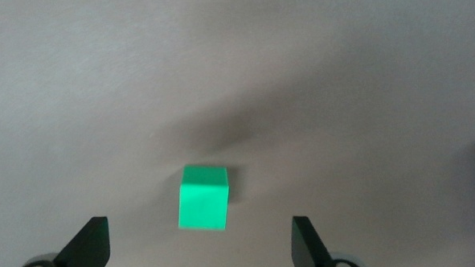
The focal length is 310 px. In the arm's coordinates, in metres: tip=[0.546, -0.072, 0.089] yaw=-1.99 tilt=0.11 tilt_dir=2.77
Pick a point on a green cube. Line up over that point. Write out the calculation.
Green cube: at (204, 187)
Where the gripper would land: (205, 186)
Gap right in the image ≈ -0.001 m
Gap up in the image ≈ 0.000 m
Image right, in the arm's axes = (cos(yaw), sin(yaw)) = (cos(-1.99), sin(-1.99)) = (-0.407, -0.913)
Image up, in the arm's axes = (-sin(yaw), cos(yaw)) = (0.913, -0.407)
Move = gap right · image right + gap up · image up = -0.001 · (-0.407, -0.913) + 0.000 · (0.913, -0.407) = (0.000, 0.001) m
Goal = tip + move = (0.546, -0.072) + (0.000, 0.001) = (0.546, -0.071) m
Length of the move = √(0.000² + 0.001²) = 0.001 m
Already lined up (within 0.02 m)? 0.001 < 0.02, so yes
